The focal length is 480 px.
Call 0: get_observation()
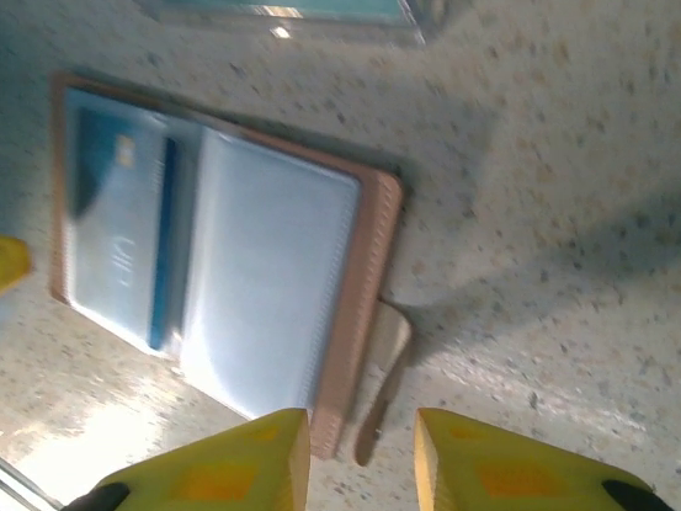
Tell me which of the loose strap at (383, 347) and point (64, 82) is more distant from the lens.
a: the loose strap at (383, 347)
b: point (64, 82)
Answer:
b
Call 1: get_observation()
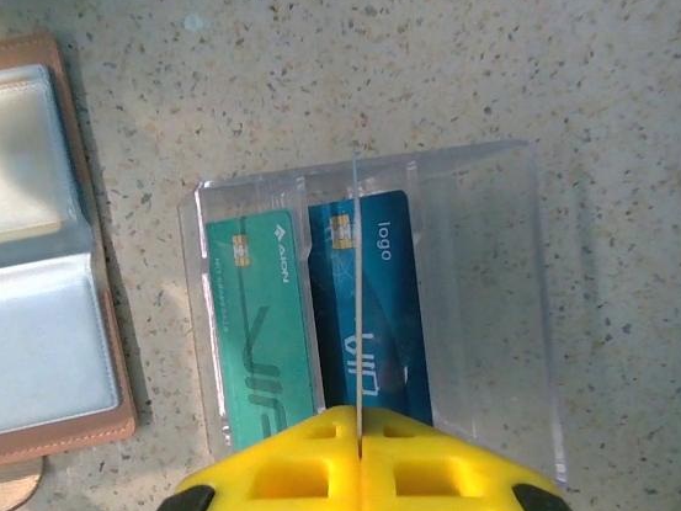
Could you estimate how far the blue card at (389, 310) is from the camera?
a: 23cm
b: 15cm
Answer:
b
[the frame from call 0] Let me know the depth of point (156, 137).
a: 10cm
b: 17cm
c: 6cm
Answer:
b
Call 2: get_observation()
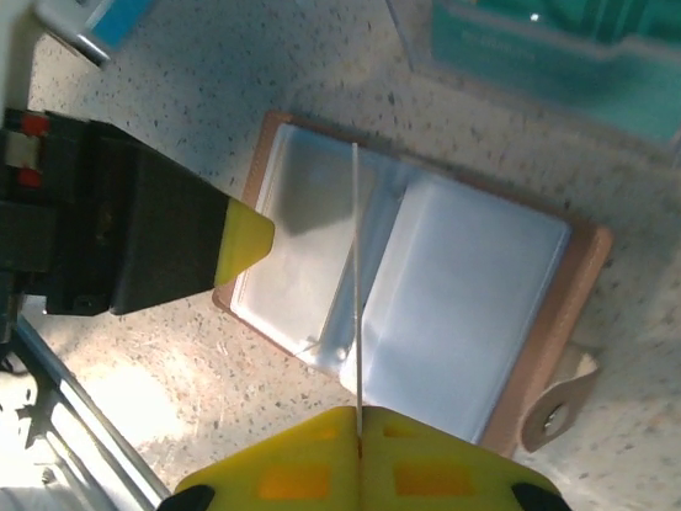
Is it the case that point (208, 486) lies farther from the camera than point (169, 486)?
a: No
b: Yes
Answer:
a
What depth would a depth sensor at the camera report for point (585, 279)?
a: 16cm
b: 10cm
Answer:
a
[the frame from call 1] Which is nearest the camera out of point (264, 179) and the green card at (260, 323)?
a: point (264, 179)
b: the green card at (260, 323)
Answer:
b
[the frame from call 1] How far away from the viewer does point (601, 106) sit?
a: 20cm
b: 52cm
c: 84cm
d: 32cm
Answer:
a
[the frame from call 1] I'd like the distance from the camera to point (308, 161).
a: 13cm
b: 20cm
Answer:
b
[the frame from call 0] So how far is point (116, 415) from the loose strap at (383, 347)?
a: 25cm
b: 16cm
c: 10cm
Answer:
b
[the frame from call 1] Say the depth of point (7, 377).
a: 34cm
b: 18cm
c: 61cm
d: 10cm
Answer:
b
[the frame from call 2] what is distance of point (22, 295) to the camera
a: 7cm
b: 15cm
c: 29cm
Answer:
b
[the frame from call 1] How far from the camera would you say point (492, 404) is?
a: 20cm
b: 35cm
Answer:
a
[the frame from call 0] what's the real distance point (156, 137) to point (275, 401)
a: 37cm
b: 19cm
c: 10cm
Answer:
c
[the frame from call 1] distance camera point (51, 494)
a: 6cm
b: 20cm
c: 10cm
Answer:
b
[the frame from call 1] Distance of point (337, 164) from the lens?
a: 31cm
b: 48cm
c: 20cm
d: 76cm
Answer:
c
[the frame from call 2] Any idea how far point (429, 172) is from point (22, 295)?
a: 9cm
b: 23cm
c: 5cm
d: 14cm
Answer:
d
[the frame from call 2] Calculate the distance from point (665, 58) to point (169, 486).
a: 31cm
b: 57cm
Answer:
a
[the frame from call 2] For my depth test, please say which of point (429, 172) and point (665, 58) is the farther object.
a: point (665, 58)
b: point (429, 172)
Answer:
b
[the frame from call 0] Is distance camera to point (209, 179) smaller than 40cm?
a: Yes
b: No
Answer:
a
